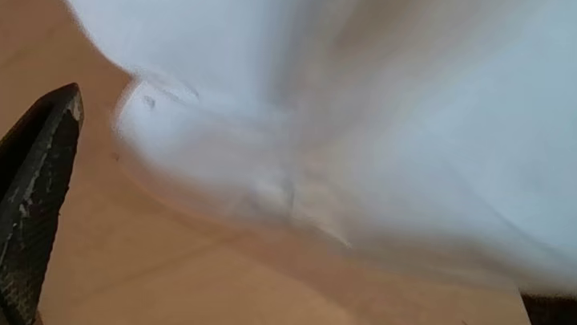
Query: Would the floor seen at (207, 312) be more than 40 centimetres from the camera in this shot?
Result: Yep.
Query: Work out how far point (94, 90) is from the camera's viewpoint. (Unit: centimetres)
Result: Relative to the camera, point (94, 90) sits at a depth of 72.4 centimetres.
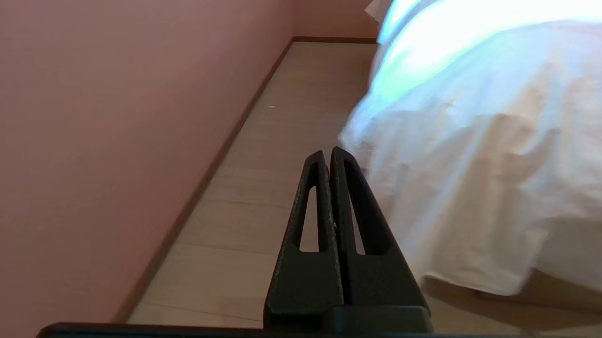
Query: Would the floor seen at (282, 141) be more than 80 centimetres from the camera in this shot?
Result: Yep.
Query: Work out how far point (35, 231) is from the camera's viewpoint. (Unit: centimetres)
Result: Relative to the camera, point (35, 231) sits at a depth of 53.3 centimetres.
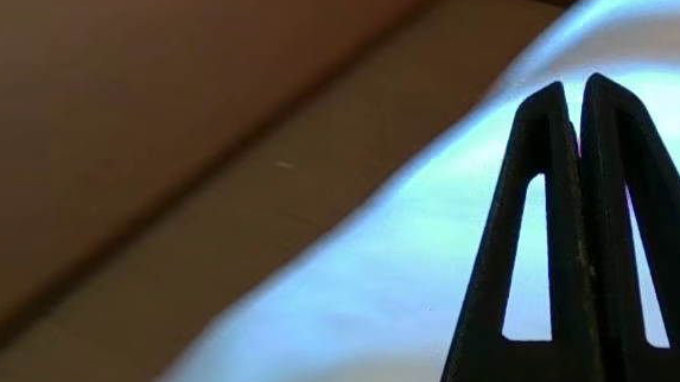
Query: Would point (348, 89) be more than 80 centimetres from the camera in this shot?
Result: Yep.
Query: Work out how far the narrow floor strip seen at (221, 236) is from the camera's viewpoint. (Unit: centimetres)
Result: Relative to the camera, the narrow floor strip seen at (221, 236) sits at a depth of 152.9 centimetres.
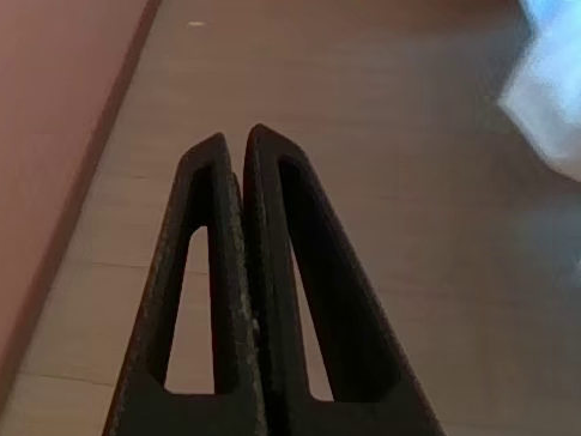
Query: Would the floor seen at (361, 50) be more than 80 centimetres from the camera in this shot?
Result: Yep.
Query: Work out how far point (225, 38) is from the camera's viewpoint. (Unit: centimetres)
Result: Relative to the camera, point (225, 38) sits at a depth of 161.2 centimetres.
